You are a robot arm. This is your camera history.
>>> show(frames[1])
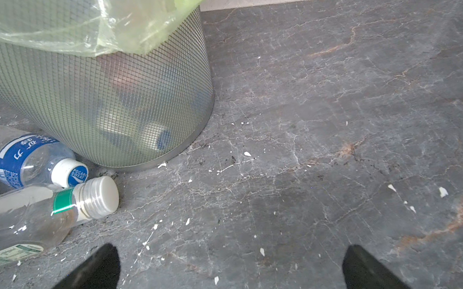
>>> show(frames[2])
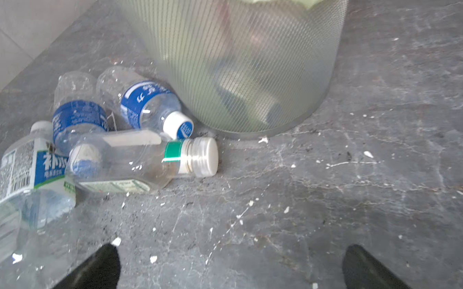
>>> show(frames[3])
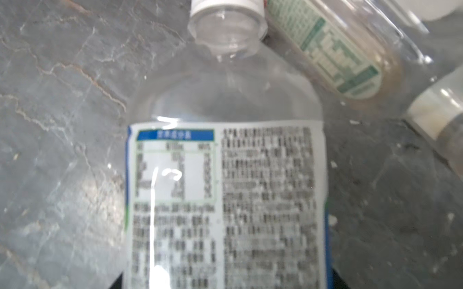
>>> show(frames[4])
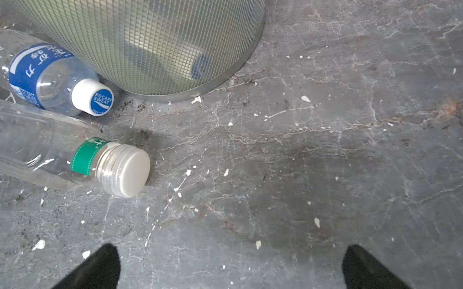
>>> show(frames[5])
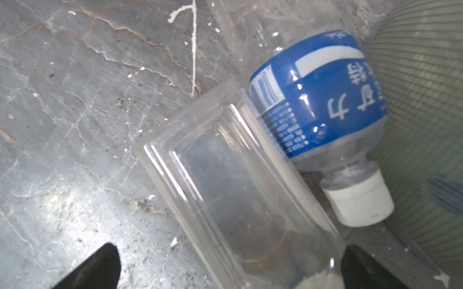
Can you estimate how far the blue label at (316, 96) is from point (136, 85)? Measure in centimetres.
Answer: 11.8 centimeters
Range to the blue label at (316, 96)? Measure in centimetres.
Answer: 10.2 centimeters
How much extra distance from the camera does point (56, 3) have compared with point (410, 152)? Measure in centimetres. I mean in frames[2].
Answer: 37.9 centimeters
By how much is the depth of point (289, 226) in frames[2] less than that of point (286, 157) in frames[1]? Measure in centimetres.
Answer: 5.6 centimeters
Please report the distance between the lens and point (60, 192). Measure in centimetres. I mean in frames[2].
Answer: 27.9 centimeters
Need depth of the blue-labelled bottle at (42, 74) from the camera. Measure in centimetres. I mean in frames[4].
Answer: 20.8 centimeters
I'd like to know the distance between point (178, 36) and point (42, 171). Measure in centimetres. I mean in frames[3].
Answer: 10.4 centimeters
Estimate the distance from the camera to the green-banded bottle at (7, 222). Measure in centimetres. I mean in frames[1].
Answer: 23.1 centimeters
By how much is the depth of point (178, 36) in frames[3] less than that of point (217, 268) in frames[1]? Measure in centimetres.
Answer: 10.3 centimeters
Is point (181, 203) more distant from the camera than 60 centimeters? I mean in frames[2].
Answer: no
